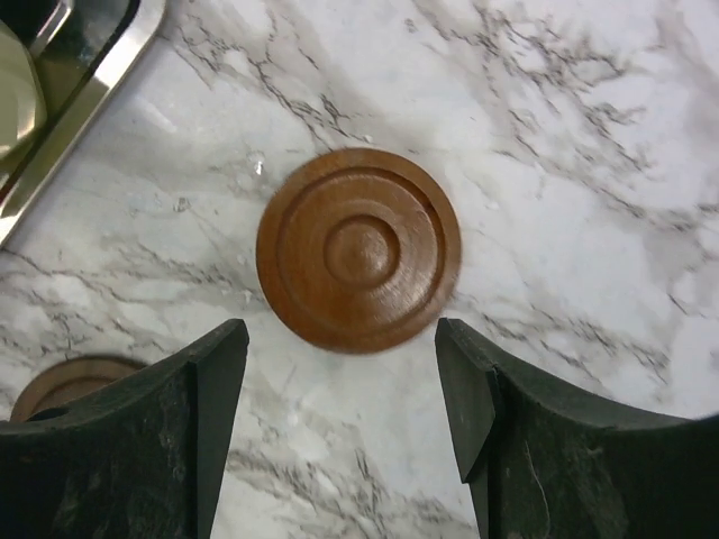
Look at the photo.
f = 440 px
**Estimate how far the point at <626, 128> lies from the point at <487, 255> in the physical scene.
A) 3.0 inches B) 2.1 inches C) 6.2 inches D) 4.3 inches**
D) 4.3 inches

**Estimate how far the point at <112, 227> lies from the point at <247, 233> in the physical scene.
A) 16.5 inches B) 4.9 inches C) 9.0 inches D) 2.7 inches**
D) 2.7 inches

**Estimate how far the point at <516, 168> lies from the point at <471, 277> in the physical scene.
A) 1.3 inches B) 2.6 inches**
B) 2.6 inches

**What's the distance from my viewpoint to the point at <471, 277>?
A) 7.0 inches B) 9.9 inches C) 14.2 inches**
B) 9.9 inches

**camera to the point at <418, 231> distance pls
A) 6.4 inches B) 9.4 inches**
B) 9.4 inches

**Report the depth value at the point at <487, 255>.
A) 9.9 inches B) 6.6 inches**
A) 9.9 inches

